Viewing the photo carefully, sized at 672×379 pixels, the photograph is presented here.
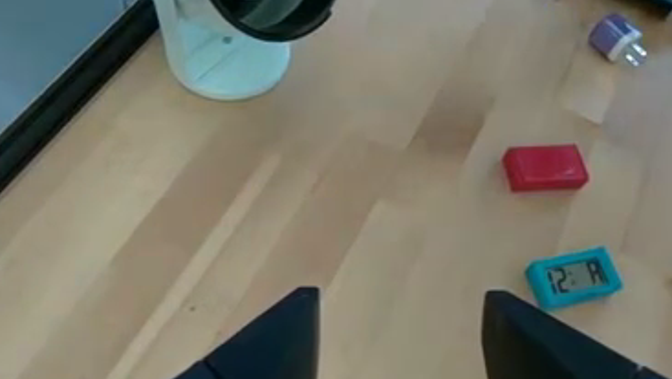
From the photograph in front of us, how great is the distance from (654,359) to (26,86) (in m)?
1.557

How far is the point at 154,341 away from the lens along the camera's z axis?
0.390 meters

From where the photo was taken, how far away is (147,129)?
0.472 m

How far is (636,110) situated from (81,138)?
1.572 ft

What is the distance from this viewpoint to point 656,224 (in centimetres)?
47.9

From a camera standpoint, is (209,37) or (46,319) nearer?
(46,319)

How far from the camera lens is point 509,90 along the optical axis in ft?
1.753

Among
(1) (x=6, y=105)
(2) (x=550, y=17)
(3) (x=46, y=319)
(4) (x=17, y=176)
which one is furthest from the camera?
(1) (x=6, y=105)

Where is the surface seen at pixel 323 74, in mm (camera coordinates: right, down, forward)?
(-11, -100, 521)

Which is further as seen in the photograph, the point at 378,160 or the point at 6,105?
the point at 6,105

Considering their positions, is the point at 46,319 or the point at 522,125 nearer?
the point at 46,319

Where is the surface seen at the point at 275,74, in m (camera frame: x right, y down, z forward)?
(-0.051, -0.097, 0.506)

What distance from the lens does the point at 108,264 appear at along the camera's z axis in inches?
16.25

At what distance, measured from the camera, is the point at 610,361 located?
0.074 metres

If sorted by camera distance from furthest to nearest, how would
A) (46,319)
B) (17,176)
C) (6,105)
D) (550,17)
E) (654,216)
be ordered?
(6,105) → (550,17) → (654,216) → (17,176) → (46,319)

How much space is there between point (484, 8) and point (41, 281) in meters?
0.459

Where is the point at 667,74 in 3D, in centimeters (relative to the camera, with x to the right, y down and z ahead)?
(32.0, -11.1, 56.8)

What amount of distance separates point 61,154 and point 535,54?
16.70 inches

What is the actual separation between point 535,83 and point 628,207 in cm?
14.0

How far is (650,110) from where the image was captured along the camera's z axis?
541 millimetres

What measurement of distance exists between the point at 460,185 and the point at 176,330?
244 mm

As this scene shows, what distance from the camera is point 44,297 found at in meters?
0.396

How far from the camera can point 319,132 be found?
48.9 cm
